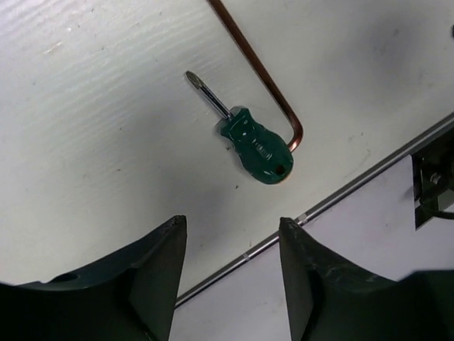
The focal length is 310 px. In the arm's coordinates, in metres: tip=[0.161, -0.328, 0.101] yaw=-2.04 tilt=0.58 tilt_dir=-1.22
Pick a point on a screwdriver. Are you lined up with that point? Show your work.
Screwdriver: at (265, 154)
Spot straight below the gripper: (187, 162)
Error right in the image ≈ 0.046 m
Error up in the image ≈ 0.010 m
Image right, in the arm's axes = (cos(yaw), sin(yaw)) = (cos(-2.04), sin(-2.04)) = (-0.452, -0.892)
Image up, in the arm's axes = (-sin(yaw), cos(yaw)) = (0.892, -0.452)
Move = error right · image right + error up · image up = 0.046 · (-0.452, -0.892) + 0.010 · (0.892, -0.452) = (-0.012, -0.046) m
New position = tip + move = (0.161, -0.328) + (-0.012, -0.046) = (0.149, -0.374) m
Length of the move = √((-0.012)² + (-0.046)²) = 0.048 m
Lined up (within 0.02 m)? 0.048 ≥ 0.02, so no
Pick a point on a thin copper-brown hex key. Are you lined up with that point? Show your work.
Thin copper-brown hex key: at (233, 30)
Spot straight below the gripper: (187, 162)
Error right in the image ≈ 0.034 m
Error up in the image ≈ 0.085 m
Image right, in the arm's axes = (cos(yaw), sin(yaw)) = (cos(-2.04), sin(-2.04)) = (-0.452, -0.892)
Image up, in the arm's axes = (-sin(yaw), cos(yaw)) = (0.892, -0.452)
Move = error right · image right + error up · image up = 0.034 · (-0.452, -0.892) + 0.085 · (0.892, -0.452) = (0.060, -0.069) m
New position = tip + move = (0.161, -0.328) + (0.060, -0.069) = (0.221, -0.397) m
Length of the move = √(0.060² + (-0.069)²) = 0.091 m
Lined up (within 0.02 m)? 0.091 ≥ 0.02, so no
